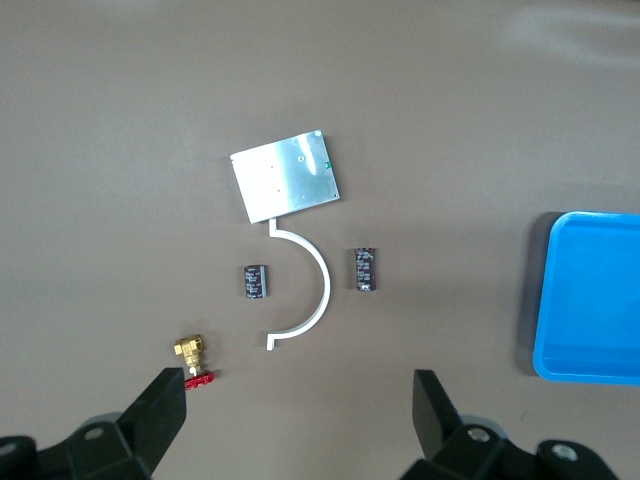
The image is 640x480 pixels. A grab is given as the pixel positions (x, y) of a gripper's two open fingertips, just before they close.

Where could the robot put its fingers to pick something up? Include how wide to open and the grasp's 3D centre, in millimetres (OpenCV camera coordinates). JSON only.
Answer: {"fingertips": [[348, 268], [378, 266]], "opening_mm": 46, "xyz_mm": [61, 35, 587]}

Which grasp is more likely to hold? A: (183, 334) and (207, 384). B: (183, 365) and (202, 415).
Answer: A

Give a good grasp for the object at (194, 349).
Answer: [[185, 363], [210, 353]]

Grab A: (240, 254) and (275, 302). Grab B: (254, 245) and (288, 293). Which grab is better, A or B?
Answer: A

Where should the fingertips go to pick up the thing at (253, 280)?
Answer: [[240, 281], [272, 278]]

